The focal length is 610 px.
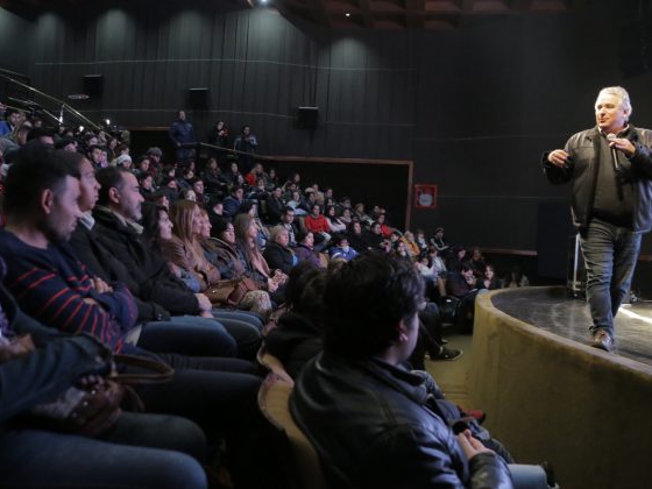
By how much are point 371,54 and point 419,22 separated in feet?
3.65

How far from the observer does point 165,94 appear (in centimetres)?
1264

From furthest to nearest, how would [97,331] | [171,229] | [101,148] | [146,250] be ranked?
[101,148]
[171,229]
[146,250]
[97,331]

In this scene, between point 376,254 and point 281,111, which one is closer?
point 376,254

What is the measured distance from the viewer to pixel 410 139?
12.0m

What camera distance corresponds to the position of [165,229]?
3.06m

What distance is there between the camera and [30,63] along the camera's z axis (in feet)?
43.6

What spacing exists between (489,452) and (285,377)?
0.52 metres

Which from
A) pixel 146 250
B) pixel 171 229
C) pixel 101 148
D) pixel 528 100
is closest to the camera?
pixel 146 250

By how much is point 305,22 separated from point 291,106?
1742 millimetres

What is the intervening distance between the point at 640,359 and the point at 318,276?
1.37 m

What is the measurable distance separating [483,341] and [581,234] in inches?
29.0

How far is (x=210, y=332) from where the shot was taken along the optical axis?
214cm

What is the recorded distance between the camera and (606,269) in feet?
8.87

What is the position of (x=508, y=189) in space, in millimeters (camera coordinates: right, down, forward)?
(3200, -975, 10943)

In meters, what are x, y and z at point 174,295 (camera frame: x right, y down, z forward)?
(-0.63, 0.21, 2.48)

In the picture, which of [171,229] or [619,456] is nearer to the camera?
[619,456]

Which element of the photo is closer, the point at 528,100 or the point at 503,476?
the point at 503,476

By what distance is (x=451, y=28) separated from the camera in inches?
462

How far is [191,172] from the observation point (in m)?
8.36

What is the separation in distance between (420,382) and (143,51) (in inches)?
514

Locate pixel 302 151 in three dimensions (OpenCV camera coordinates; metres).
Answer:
(-0.49, -1.88, 12.29)

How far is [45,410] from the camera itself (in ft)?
3.38
